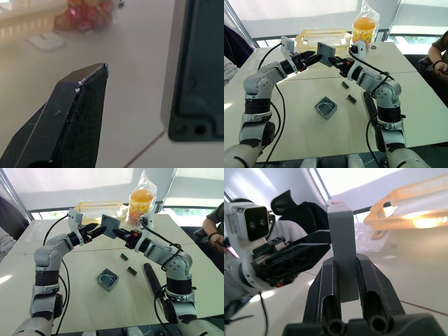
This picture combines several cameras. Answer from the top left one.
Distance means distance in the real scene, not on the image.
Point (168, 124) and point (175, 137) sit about 5 mm from each other.
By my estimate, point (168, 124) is 113 mm from the camera.
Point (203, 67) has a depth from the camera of 108 mm.
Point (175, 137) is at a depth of 113 mm.
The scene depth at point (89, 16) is 503 mm.
